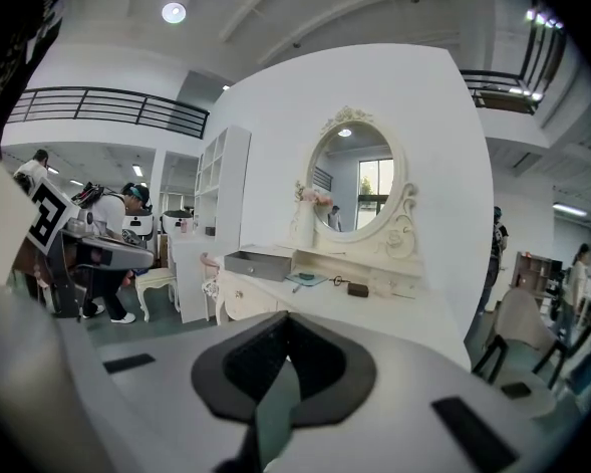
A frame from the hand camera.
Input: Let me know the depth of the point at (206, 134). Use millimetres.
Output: around 2661 mm
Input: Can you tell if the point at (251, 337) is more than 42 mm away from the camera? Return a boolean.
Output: true
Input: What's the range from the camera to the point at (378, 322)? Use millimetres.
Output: around 295 mm
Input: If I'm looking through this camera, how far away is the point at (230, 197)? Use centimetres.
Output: around 131.6 cm
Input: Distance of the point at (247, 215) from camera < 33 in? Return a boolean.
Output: false
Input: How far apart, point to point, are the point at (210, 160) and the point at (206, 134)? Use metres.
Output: around 1.960 m
